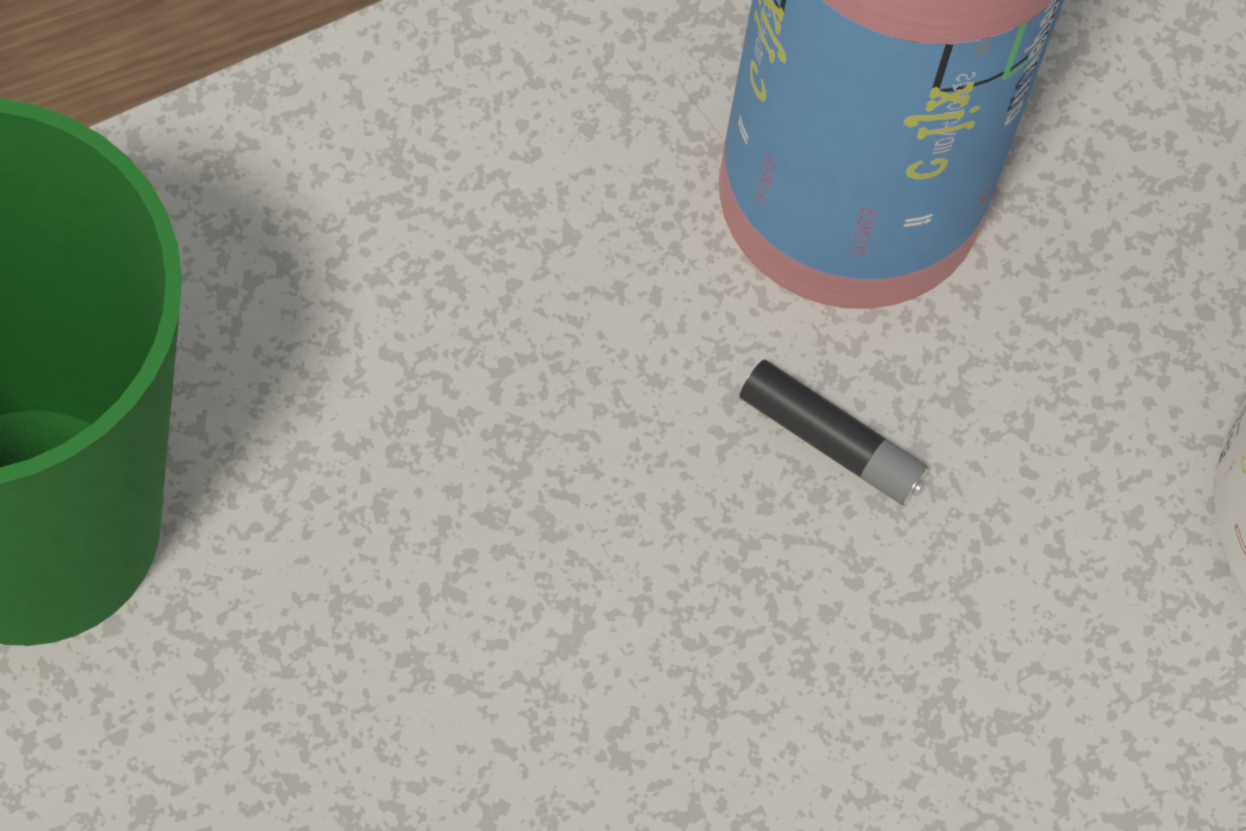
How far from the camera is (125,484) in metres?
0.58

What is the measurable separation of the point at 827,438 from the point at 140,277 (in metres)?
0.16

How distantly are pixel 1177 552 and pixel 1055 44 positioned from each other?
131mm

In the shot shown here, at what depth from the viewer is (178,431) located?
0.67 meters

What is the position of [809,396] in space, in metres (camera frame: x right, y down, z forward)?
(0.041, -0.004, 0.670)

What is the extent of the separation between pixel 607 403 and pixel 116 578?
4.66 inches

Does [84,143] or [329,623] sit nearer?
[84,143]

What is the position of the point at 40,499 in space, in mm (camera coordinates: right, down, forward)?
(-106, 15, 554)

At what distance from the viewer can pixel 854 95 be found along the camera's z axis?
2.001 feet

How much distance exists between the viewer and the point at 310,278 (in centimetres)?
68.6

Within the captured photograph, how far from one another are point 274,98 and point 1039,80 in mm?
180

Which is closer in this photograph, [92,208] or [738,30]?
[92,208]

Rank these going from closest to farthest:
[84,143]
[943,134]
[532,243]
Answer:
[84,143] < [943,134] < [532,243]

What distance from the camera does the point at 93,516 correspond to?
58.1 centimetres

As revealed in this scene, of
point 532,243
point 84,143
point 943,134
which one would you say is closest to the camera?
point 84,143

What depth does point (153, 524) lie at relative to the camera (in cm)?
63.1

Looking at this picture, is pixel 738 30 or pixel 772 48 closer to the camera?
pixel 772 48

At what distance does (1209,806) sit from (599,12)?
9.16 inches

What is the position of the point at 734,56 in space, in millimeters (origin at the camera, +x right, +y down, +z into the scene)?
(26, -85, 717)

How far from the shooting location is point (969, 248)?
694 millimetres

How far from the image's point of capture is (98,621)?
64.6 centimetres

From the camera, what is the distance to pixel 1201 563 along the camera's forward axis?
2.202 feet

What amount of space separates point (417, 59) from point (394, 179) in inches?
1.27
